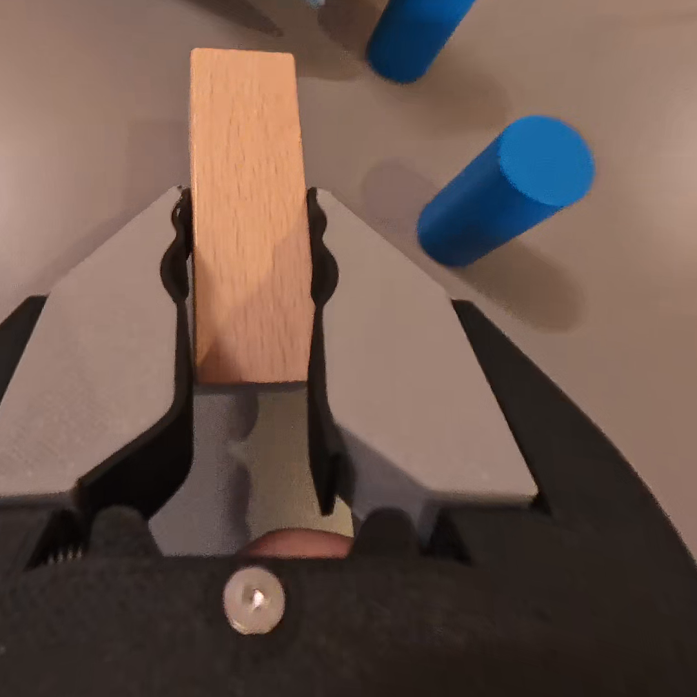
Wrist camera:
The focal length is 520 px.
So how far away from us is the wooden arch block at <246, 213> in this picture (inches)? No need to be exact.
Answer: Approx. 5 in.
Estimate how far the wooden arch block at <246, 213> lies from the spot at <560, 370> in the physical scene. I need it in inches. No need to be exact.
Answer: Approx. 6 in.
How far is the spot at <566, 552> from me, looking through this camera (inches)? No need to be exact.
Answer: Approx. 3 in.
